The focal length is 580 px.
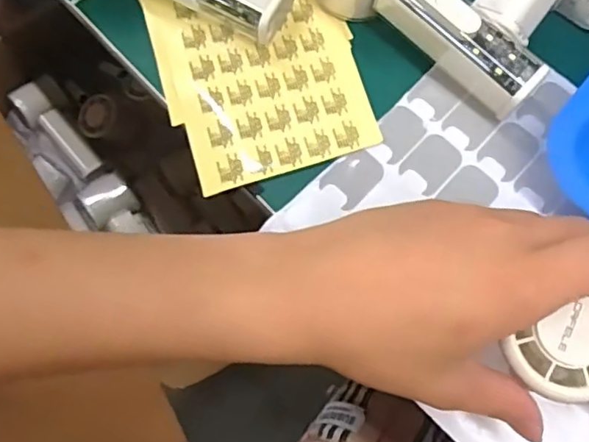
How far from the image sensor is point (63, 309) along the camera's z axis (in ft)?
0.662

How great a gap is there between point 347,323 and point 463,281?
0.044 meters

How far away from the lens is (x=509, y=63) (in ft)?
0.974

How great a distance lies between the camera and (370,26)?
34.9 cm

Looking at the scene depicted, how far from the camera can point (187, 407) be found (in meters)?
1.063

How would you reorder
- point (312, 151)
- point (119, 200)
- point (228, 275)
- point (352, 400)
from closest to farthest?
point (228, 275), point (312, 151), point (352, 400), point (119, 200)

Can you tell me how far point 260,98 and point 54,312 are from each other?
178mm

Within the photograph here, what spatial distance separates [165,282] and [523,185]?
207 mm

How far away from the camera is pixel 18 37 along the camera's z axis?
0.771 m

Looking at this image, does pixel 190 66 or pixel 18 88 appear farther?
pixel 18 88

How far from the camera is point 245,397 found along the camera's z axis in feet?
3.663

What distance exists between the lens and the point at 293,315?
0.209m

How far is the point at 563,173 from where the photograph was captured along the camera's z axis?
28.1cm

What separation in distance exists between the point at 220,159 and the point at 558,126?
18.1 centimetres

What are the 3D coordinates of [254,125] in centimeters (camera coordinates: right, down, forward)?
(-2.2, -5.5, 33.2)

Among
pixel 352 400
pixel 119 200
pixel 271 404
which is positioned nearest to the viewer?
pixel 352 400

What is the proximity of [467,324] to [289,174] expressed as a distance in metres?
0.151

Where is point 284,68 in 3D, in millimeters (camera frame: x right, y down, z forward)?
(-5, -91, 341)

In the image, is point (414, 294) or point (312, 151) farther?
point (312, 151)

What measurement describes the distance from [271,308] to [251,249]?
2.4 centimetres

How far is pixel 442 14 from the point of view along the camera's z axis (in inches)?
11.61

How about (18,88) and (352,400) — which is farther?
(18,88)

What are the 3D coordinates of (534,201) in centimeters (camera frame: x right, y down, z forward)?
(13.2, -1.1, 31.1)
